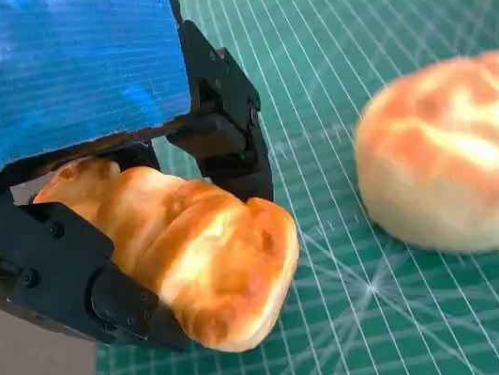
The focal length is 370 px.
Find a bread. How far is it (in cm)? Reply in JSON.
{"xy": [429, 131], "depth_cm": 12.2}
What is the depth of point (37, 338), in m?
0.184
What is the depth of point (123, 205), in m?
0.124
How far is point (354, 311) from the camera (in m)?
0.143
